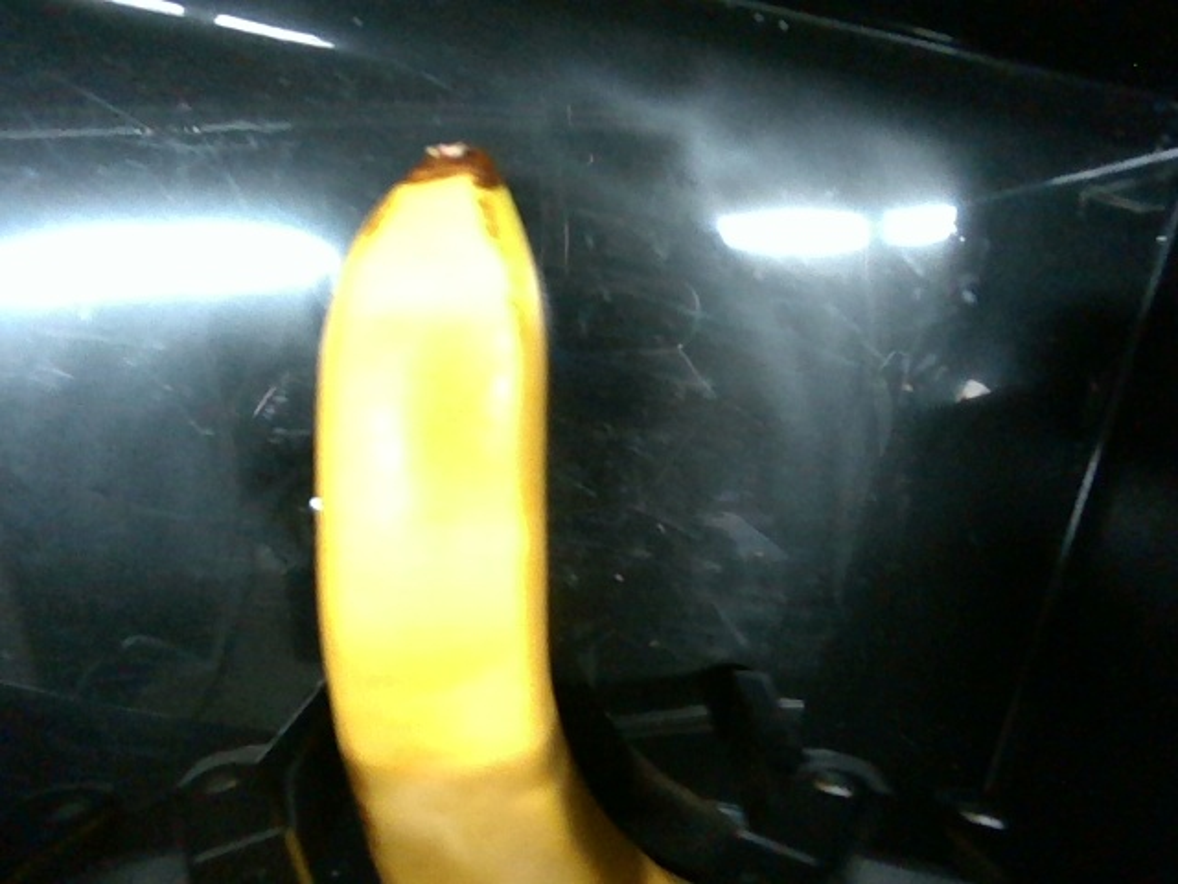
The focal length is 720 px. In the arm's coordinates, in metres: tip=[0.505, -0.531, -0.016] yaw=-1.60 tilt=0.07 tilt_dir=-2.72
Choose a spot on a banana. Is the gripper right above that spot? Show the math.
Banana: at (472, 796)
Spot straight below the gripper: (550, 719)
Error right in the picture ≈ -0.010 m
Error up in the picture ≈ 0.017 m (measured in the arm's xy plane; from this camera angle, the point appears below the landing spot)
Picture right, in the arm's axes = (cos(yaw), sin(yaw)) = (cos(-1.60), sin(-1.60)) = (-0.029, -1.000)
Picture up, in the arm's axes = (-sin(yaw), cos(yaw)) = (1.000, -0.029)
Move = error right * picture right + error up * picture up = -0.010 * (-0.029, -1.000) + 0.017 * (1.000, -0.029) = (0.017, 0.010) m
Target = tip + move = (0.505, -0.531) + (0.017, 0.010) = (0.522, -0.521) m
Distance to move = sqrt(0.017^2 + 0.010^2) = 0.01972 m
Lined up (within 0.02 m)? 0.01972 < 0.02, so yes
